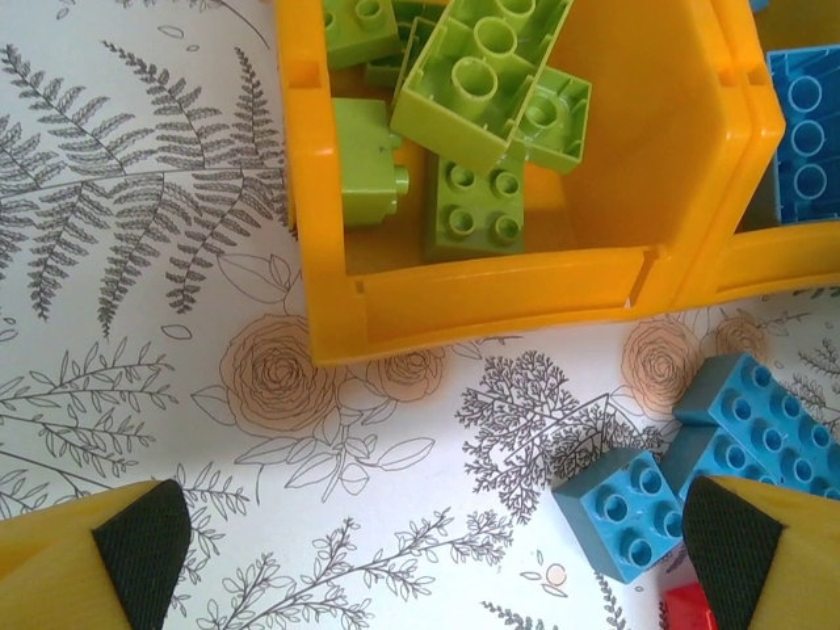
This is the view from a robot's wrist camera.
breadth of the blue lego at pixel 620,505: 1.4 inches
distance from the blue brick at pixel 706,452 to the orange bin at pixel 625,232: 3.3 inches
